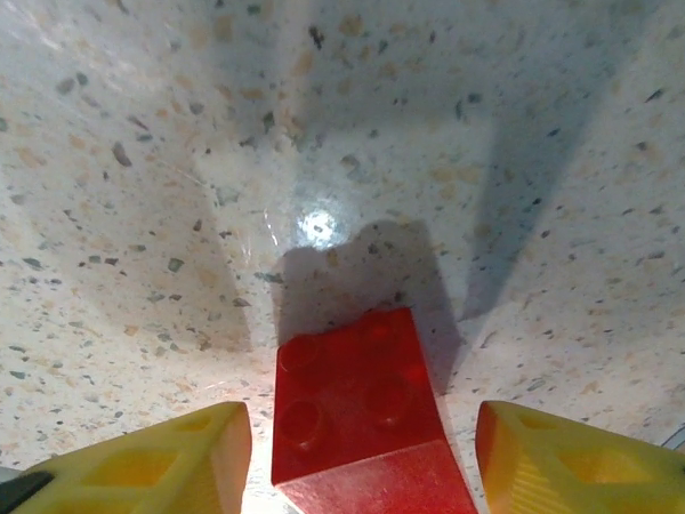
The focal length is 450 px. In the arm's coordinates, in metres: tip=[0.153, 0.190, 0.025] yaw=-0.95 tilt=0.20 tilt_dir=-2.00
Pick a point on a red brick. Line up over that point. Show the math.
Red brick: at (361, 419)
Where the gripper would land: (363, 424)
Gap right in the picture: about -0.001 m
Gap up in the picture: about 0.012 m
Picture right, in the arm's axes = (cos(yaw), sin(yaw)) = (cos(-0.95), sin(-0.95)) = (0.582, -0.813)
Picture up, in the arm's axes = (-sin(yaw), cos(yaw)) = (0.813, 0.582)
Move = gap right * picture right + gap up * picture up = -0.001 * (0.582, -0.813) + 0.012 * (0.813, 0.582) = (0.009, 0.008) m
New position = tip + move = (0.153, 0.190) + (0.009, 0.008) = (0.162, 0.198) m
Distance to move = sqrt(0.009^2 + 0.008^2) = 0.012 m
Lined up before moving (within 0.02 m)? 0.012 < 0.02, so yes
